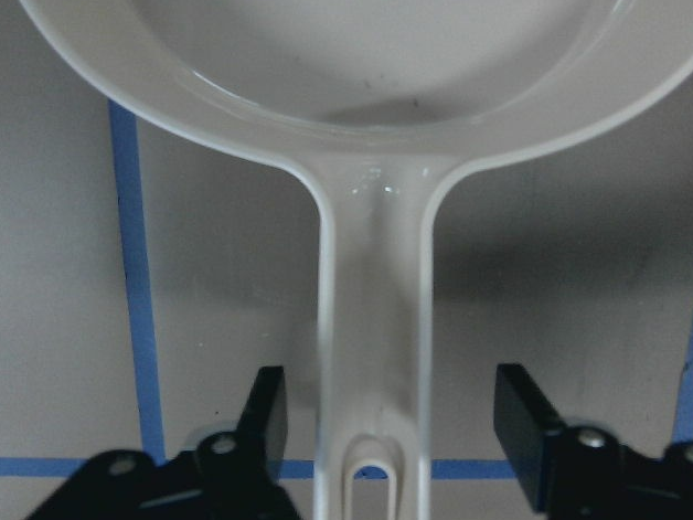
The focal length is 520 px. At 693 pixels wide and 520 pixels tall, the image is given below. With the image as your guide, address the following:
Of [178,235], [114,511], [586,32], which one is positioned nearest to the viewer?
[114,511]

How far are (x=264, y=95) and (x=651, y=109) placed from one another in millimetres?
149

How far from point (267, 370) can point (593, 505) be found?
9.1 cm

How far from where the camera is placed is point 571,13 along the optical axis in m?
0.184

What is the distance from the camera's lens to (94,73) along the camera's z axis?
15.5 cm

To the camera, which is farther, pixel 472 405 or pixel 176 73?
pixel 472 405

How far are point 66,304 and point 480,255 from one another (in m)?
0.173

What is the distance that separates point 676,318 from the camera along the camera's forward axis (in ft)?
0.712

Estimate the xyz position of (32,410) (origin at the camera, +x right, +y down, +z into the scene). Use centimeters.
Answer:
(-13.8, 6.6, 22.8)

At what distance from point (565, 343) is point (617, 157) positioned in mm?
80

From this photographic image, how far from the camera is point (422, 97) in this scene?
0.631ft

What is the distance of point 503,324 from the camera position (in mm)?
218

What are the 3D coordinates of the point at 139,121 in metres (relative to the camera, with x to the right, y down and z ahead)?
(-0.080, -0.054, 0.201)

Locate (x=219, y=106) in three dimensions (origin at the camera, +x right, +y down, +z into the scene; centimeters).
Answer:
(-4.6, -5.5, 18.7)

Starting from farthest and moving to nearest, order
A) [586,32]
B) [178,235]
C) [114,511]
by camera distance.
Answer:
[178,235], [586,32], [114,511]

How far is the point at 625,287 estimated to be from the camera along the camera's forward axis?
214 millimetres

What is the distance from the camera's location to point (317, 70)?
19.0 centimetres

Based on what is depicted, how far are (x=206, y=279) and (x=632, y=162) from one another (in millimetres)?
178

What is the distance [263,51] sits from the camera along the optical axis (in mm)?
188

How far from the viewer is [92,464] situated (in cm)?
9.9

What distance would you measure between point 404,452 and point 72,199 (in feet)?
0.529

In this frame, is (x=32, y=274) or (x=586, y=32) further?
(x=32, y=274)
